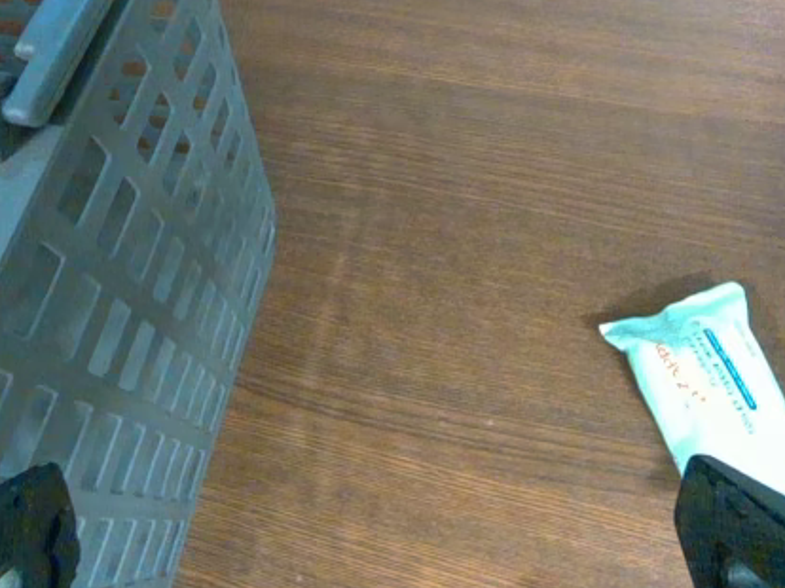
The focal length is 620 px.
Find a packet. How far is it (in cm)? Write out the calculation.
Location: (708, 385)
Edges: (668, 443), (775, 379)
Span in the image = sqrt((775 - 668)^2 + (443 - 379)^2) = 125 px
Real span: about 6.6 cm
Distance from the camera = focal length * real span / span in the image = 620 * 6.6 / 125 = 32.7 cm
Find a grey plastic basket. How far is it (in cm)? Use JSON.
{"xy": [59, 359], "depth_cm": 19.0}
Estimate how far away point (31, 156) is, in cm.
15.0
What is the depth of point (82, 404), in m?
0.208
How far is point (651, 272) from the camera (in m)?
0.401
